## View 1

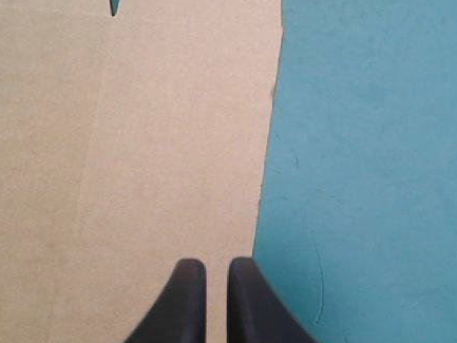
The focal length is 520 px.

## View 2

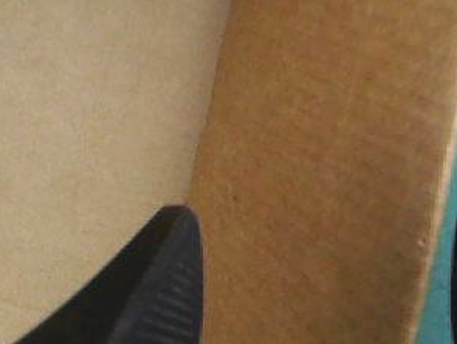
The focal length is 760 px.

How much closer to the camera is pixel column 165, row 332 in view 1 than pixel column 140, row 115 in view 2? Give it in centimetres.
16.6 cm.

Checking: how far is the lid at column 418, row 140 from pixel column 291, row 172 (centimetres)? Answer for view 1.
Approximately 6.9 cm.

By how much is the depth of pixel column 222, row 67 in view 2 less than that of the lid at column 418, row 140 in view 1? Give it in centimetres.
4.4 cm.

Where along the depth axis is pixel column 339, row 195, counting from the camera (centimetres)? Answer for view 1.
Approximately 28.2 cm.

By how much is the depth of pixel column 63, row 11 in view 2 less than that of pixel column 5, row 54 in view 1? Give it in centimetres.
5.5 cm.

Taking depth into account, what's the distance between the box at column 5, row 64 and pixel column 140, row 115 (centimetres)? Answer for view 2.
Approximately 4.7 cm.

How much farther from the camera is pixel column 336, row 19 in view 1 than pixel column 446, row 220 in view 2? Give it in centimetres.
5.4 cm.

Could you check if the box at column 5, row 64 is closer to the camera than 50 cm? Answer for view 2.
Yes.

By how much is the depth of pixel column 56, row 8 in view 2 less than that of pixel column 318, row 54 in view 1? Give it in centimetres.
4.3 cm.

